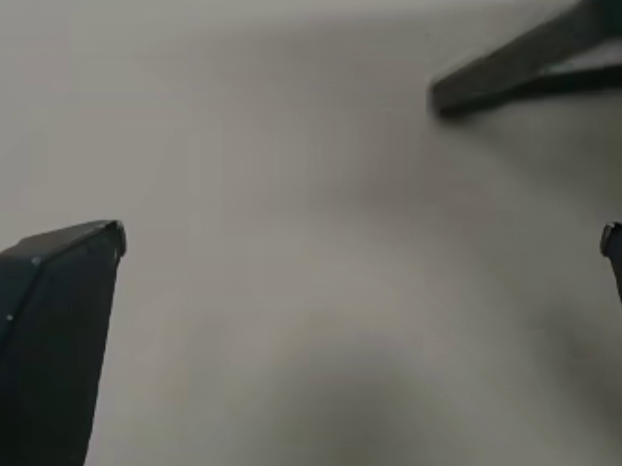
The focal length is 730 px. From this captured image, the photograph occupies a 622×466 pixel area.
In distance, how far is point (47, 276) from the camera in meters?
0.075

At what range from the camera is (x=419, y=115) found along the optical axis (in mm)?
209

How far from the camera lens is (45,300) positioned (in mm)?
74

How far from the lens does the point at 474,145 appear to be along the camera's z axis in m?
0.200

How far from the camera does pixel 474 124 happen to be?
0.669 feet

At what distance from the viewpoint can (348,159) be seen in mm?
203
